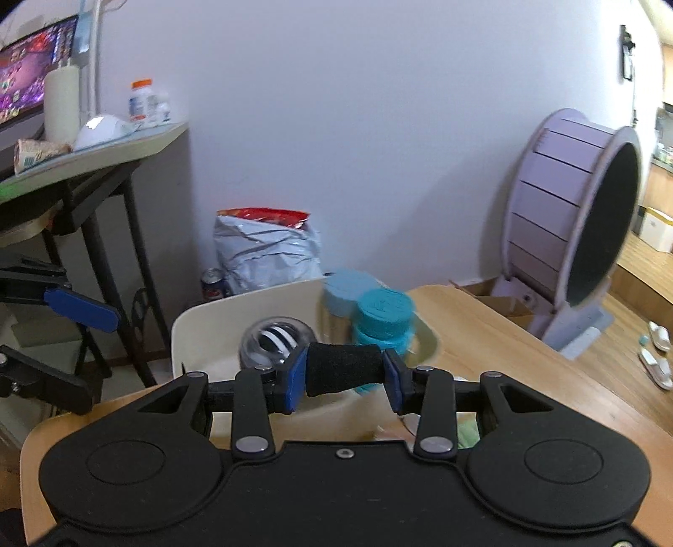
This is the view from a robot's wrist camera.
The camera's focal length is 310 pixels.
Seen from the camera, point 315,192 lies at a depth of 80.6 centimeters.
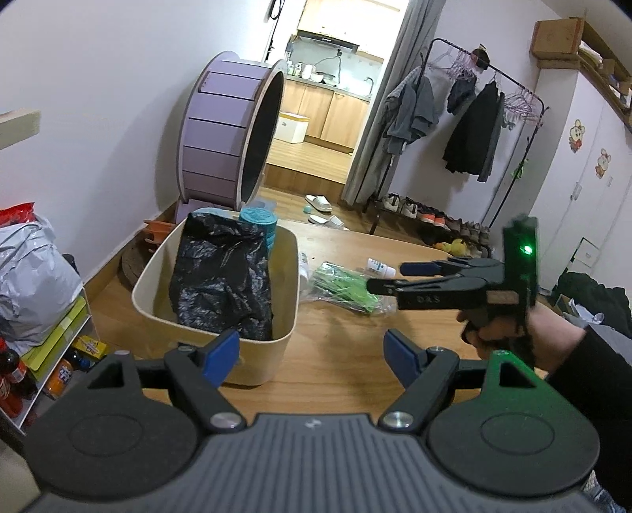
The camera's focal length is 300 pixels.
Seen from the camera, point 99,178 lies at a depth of 73.1 centimeters.
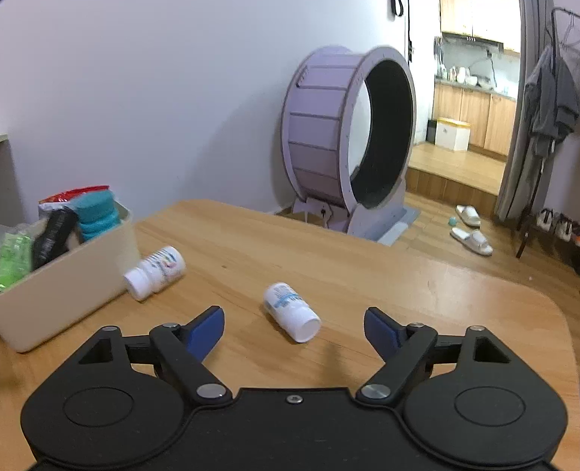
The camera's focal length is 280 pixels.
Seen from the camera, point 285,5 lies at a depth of 92.6 centimeters.
